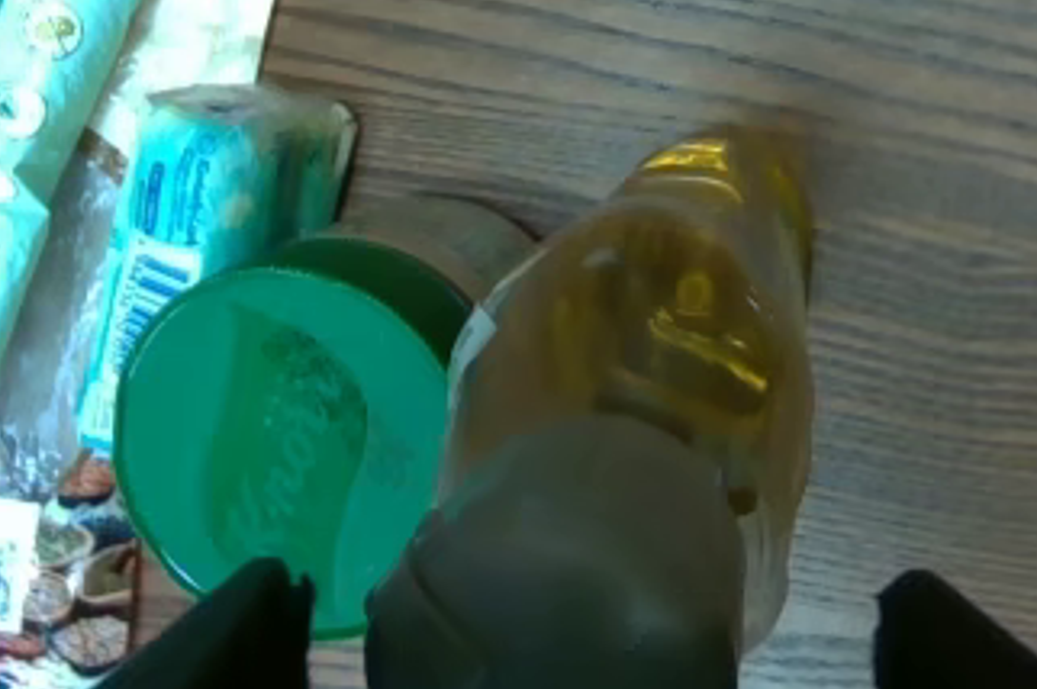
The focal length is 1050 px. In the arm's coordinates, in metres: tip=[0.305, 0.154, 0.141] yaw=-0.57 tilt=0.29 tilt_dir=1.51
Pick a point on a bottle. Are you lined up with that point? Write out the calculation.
Bottle: at (578, 597)
Where the gripper would land: (613, 620)
Gap right in the image ~ -0.001 m
Gap up in the image ~ 0.010 m
Image right, in the arm's axes = (cos(yaw), sin(yaw)) = (cos(-0.57), sin(-0.57)) = (0.842, -0.540)
Image up, in the arm's axes = (-sin(yaw), cos(yaw)) = (0.540, 0.842)
Move = gap right * image right + gap up * image up = -0.001 * (0.842, -0.540) + 0.010 * (0.540, 0.842) = (0.005, 0.009) m
Goal = tip + move = (0.305, 0.154) + (0.005, 0.009) = (0.310, 0.163) m
Length of the move = sqrt(0.005**2 + 0.009**2) = 0.010 m
Lined up (within 0.02 m)? 0.010 < 0.02, so yes
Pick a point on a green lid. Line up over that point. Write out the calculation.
Green lid: at (285, 371)
Where the gripper would land: (613, 620)
Gap right in the image ~ -0.065 m
Gap up in the image ~ -0.001 m
Image right, in the arm's axes = (cos(yaw), sin(yaw)) = (cos(-0.57), sin(-0.57)) = (0.842, -0.540)
Image up, in the arm's axes = (-sin(yaw), cos(yaw)) = (0.540, 0.842)
Move = gap right * image right + gap up * image up = -0.065 * (0.842, -0.540) + (-0.001) * (0.540, 0.842) = (-0.055, 0.034) m
Goal = tip + move = (0.305, 0.154) + (-0.055, 0.034) = (0.250, 0.188) m
Length of the move = sqrt((-0.055)**2 + 0.034**2) = 0.065 m
Lined up before the move (within 0.02 m)? 0.065 >= 0.02, so no
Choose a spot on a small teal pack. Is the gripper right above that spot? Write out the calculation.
Small teal pack: at (233, 181)
Where the gripper would land: (613, 620)
Gap right in the image ~ -0.091 m
Gap up in the image ~ 0.026 m
Image right, in the arm's axes = (cos(yaw), sin(yaw)) = (cos(-0.57), sin(-0.57)) = (0.842, -0.540)
Image up, in the arm's axes = (-sin(yaw), cos(yaw)) = (0.540, 0.842)
Move = gap right * image right + gap up * image up = -0.091 * (0.842, -0.540) + 0.026 * (0.540, 0.842) = (-0.063, 0.071) m
Goal = tip + move = (0.305, 0.154) + (-0.063, 0.071) = (0.242, 0.225) m
Length of the move = sqrt((-0.063)**2 + 0.071**2) = 0.095 m
Lined up (within 0.02 m)? 0.095 >= 0.02, so no
